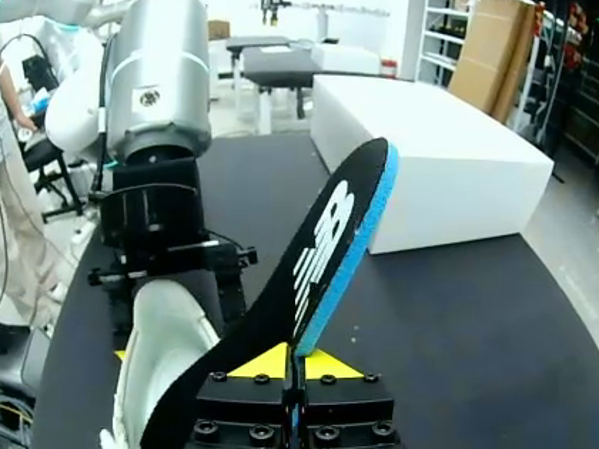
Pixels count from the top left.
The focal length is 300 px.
distance from camera to the spot at pixel x=87, y=352? -> 24.5 cm
the depth at the spot at pixel x=519, y=310? -> 30.7 cm
How far away does the spot at pixel x=60, y=345 sit from the point where this was shot? -> 24.4 cm
What's the camera's distance to the spot at pixel x=324, y=42? -> 259.3 cm
